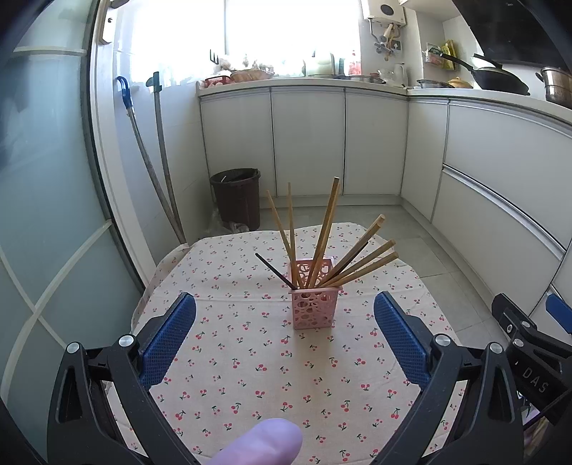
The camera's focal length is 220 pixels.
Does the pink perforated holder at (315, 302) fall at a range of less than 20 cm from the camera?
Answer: No.
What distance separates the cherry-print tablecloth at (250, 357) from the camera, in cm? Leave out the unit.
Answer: 30.7
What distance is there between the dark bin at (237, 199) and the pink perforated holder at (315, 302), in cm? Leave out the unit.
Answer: 80.2
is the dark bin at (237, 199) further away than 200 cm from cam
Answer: No.
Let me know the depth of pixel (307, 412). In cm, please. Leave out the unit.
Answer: 22.5
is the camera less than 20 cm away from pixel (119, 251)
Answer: No.
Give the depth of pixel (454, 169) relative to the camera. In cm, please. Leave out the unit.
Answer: 73.5
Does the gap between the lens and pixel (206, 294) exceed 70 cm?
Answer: No.
